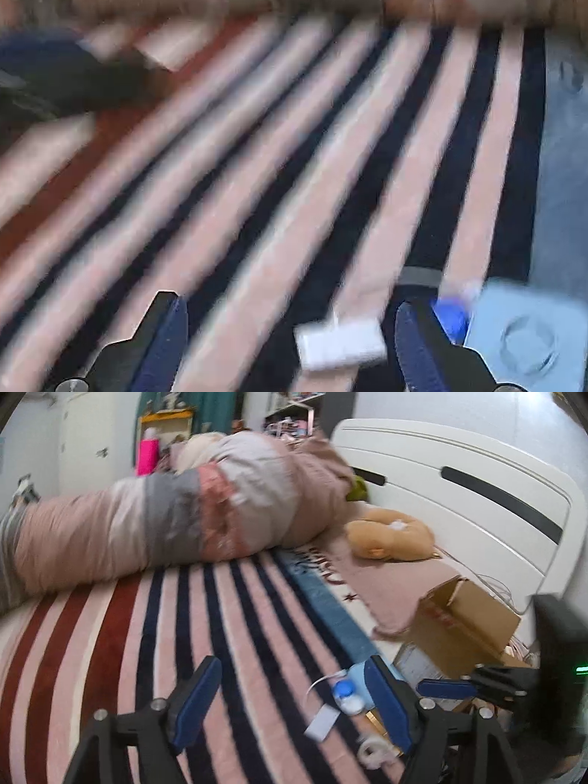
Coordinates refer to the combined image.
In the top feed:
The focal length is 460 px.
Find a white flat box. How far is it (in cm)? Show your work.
Position in the image: (340, 345)
Opposite edges: (298, 350), (383, 338)
Span in pixels = sqrt((383 - 298)^2 + (350 - 338)^2) = 86 px
Physical span: about 5.3 cm
Distance = focal length * physical span / span in pixels = 460 * 5.3 / 86 = 28.3 cm
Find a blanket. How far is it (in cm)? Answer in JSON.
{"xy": [287, 164], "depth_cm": 41.9}
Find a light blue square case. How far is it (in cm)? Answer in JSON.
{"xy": [528, 347], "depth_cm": 23.5}
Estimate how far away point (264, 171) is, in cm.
41.5
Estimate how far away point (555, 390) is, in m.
0.215
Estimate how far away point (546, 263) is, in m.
0.300
